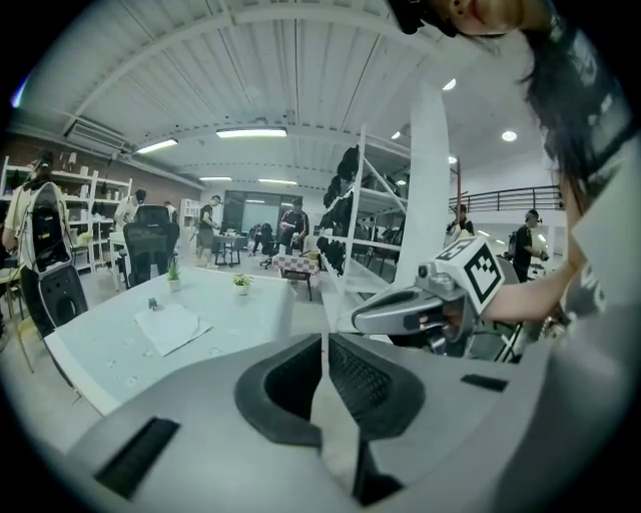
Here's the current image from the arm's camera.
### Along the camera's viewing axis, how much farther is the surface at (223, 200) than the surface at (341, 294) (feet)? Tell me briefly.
About 9.6 ft further away.

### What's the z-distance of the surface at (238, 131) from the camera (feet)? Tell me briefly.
It's about 5.9 ft away.

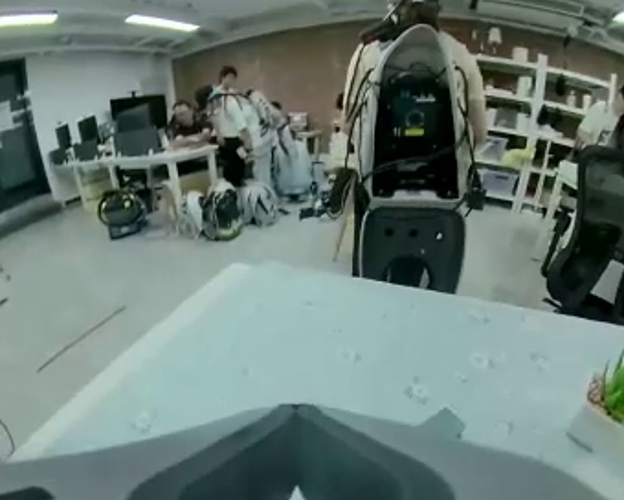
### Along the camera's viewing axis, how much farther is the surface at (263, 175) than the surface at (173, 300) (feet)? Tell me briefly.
About 3.9 ft further away.

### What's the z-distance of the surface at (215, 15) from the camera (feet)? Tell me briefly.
It's about 12.7 ft away.

